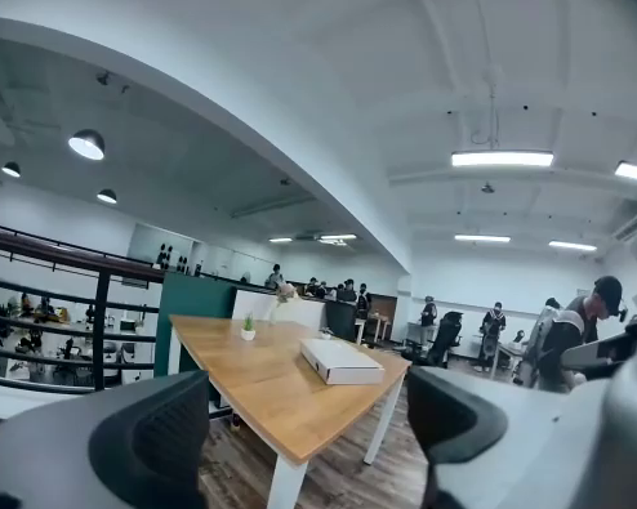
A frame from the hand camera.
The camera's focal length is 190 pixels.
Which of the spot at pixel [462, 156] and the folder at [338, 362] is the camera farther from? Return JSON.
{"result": "spot at pixel [462, 156]"}
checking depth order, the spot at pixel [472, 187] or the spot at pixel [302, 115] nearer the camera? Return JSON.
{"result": "spot at pixel [302, 115]"}
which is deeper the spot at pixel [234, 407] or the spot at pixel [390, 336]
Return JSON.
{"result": "spot at pixel [390, 336]"}
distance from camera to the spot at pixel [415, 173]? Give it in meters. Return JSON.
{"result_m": 3.25}
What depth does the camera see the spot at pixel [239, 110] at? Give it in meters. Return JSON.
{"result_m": 1.22}
